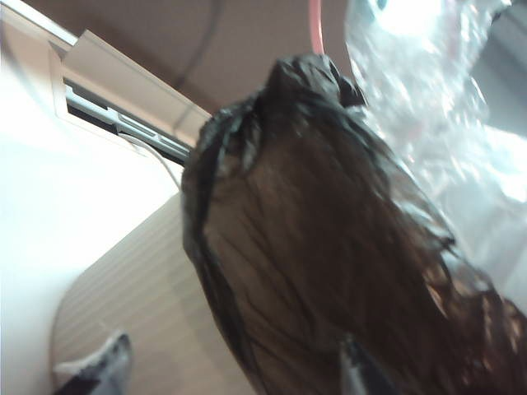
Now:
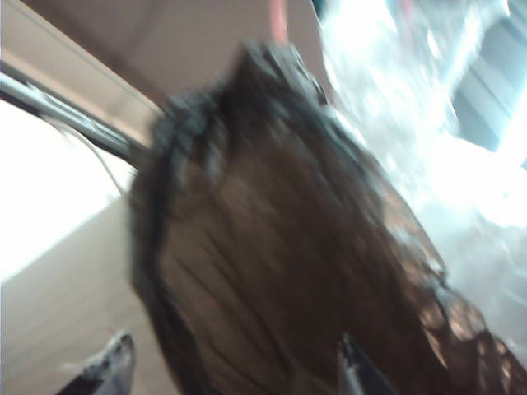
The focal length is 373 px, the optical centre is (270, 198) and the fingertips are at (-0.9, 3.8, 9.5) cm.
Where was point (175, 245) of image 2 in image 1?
[219, 221]
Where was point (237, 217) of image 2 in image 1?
[266, 196]
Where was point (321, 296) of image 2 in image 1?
[336, 258]
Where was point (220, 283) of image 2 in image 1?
[254, 250]
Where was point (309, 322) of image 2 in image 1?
[327, 280]
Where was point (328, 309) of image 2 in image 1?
[343, 268]
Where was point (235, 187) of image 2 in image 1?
[264, 172]
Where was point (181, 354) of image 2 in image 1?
[222, 303]
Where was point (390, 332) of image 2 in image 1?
[396, 287]
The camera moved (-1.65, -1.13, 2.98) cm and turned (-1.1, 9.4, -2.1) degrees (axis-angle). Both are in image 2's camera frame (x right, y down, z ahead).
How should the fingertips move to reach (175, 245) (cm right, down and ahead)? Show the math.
In image 1: (219, 221)
Lens distortion: small
Corrected for the turn = (219, 221) rotated by (1.1, -9.4, 2.1) degrees = (154, 211)
Parallax in y = 211 − 245 = -34 px
Pixels from centre = 211 − 198 = 13 px
Depth = (focal length × move down − pixels from centre × move ahead) / parallax = (373 × (-1.13) − 13 × 2.98) / (-34) = (-421.49 − 38.74) / (-34) = -460.23 / (-34) = 13.5 cm
Right of the camera = (x − centre x) × depth / focal length = (175 − 270) × 13.5 / 373 = -3.4 cm
Down from the camera = (y − centre y) × depth / focal length = (245 − 198) × 13.5 / 373 = 1.7 cm
Offset = (right, down, depth) − fingertips = (-3.4, 1.7, 13.5) − (-0.9, 3.8, 9.5) = (-2.5, -2.1, 4.0) cm
If I closed now, would that point be between the fingertips? no
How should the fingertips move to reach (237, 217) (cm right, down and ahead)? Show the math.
In image 1: (266, 196)
Lens distortion: small
Corrected for the turn = (266, 196) rotated by (1.1, -9.4, 2.1) degrees = (204, 187)
Parallax in x = 204 − 237 = -33 px
Pixels from centre = 204 − 270 = -66 px
Depth = (focal length × move right − pixels from centre × move ahead) / parallax = (373 × (-1.65) − (-66) × 2.98) / (-33) = (-615.45 − (-196.68)) / (-33) = -418.77 / (-33) = 12.7 cm
Right of the camera = (x − centre x) × depth / focal length = (237 − 270) × 12.7 / 373 = -1.1 cm
Down from the camera = (y − centre y) × depth / focal length = (217 − 198) × 12.7 / 373 = 0.6 cm
Offset = (right, down, depth) − fingertips = (-1.1, 0.6, 12.7) − (-0.9, 3.8, 9.5) = (-0.2, -3.2, 3.2) cm
If I closed now, would that point be between the fingertips? no
